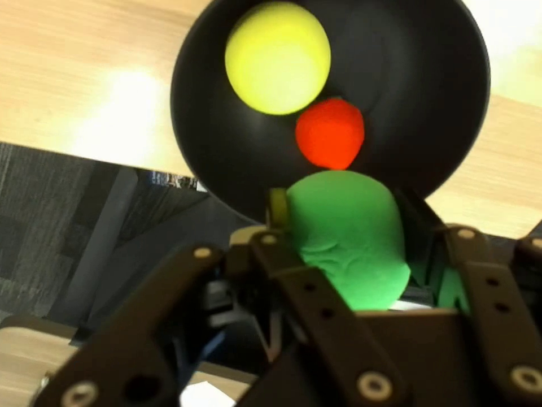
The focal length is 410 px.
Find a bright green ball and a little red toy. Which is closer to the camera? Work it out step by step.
Bright green ball: pixel (349, 249), depth ≈ 14.9 cm
Little red toy: pixel (330, 134), depth ≈ 26.0 cm
Depths: 14.9 < 26.0
Answer: bright green ball
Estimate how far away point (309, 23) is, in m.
0.21
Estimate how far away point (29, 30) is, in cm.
25.6
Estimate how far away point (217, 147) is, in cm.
26.9
